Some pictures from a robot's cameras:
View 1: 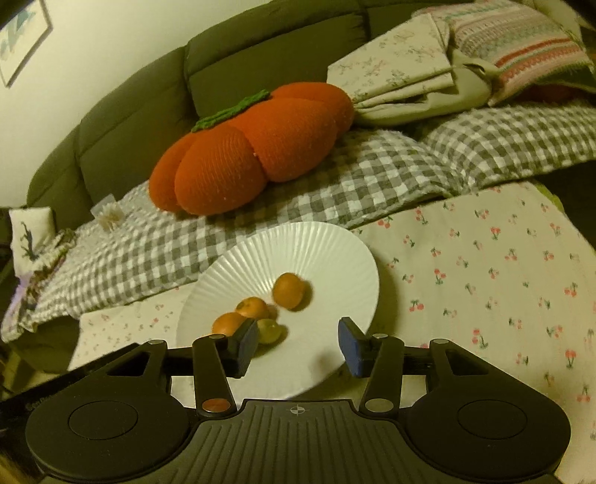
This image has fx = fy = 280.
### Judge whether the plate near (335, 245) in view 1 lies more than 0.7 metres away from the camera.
No.

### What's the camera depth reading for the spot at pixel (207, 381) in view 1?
0.068 metres.

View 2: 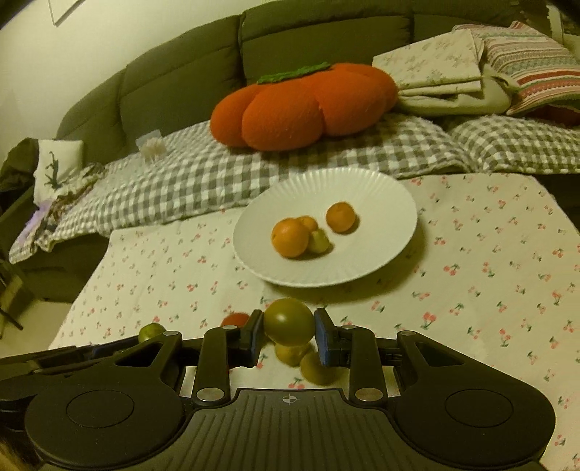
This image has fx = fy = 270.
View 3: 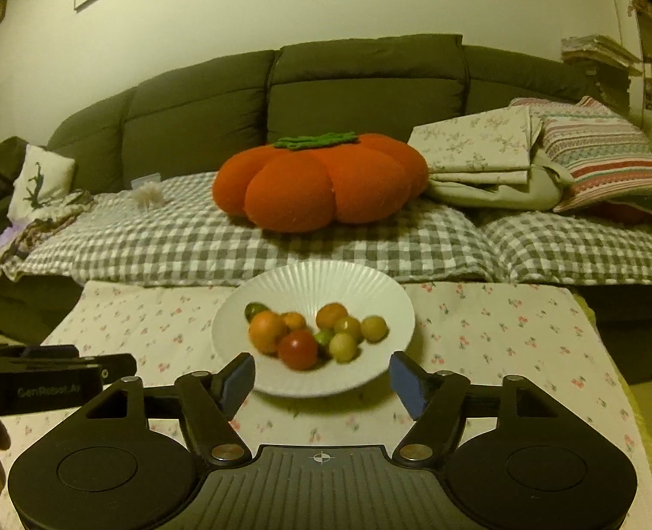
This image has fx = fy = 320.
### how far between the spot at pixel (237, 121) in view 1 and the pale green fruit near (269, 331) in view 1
0.280 metres.

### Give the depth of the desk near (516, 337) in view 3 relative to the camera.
0.313 metres.

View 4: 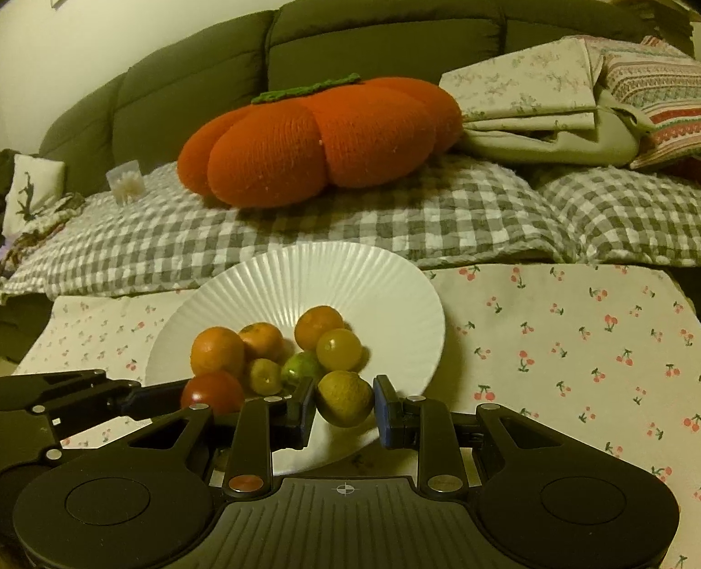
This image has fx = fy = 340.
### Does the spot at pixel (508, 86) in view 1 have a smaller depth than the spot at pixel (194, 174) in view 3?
Yes.

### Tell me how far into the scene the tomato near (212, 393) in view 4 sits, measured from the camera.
0.161 metres.

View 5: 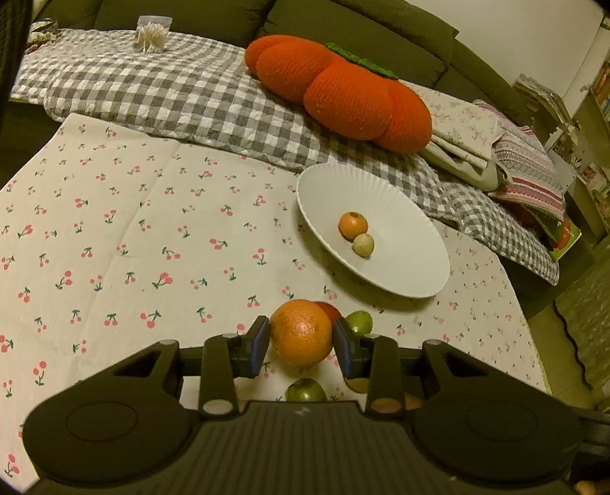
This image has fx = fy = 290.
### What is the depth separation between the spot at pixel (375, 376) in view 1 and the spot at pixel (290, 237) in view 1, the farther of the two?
0.251 metres.

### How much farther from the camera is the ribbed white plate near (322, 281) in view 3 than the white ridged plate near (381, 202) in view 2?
0.091 metres.

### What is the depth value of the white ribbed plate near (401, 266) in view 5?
0.332 metres.

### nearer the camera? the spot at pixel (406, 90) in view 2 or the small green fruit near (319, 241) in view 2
The small green fruit near (319, 241) in view 2.

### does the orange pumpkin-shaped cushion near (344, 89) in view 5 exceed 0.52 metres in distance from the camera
No.

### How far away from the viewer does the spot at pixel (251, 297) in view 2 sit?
0.283 metres.

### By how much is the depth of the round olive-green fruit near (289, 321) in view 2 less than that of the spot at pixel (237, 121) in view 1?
0.216 metres.

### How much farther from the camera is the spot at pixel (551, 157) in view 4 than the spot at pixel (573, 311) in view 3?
0.062 metres.

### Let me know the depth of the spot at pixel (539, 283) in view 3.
0.376 metres.

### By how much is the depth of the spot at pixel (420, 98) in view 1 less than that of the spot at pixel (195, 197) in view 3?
0.288 metres.

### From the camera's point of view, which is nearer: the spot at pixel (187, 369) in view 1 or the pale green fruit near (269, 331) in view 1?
The spot at pixel (187, 369) in view 1.

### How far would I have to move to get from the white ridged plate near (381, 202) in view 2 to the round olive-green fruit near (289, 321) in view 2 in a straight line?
0.232 metres.

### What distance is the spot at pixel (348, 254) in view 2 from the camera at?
0.286 metres.

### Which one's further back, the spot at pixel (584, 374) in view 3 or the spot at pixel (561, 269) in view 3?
The spot at pixel (561, 269) in view 3.

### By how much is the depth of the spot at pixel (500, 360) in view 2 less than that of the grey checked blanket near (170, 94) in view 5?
0.158 metres.

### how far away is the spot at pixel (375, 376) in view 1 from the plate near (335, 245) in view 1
0.219 metres.

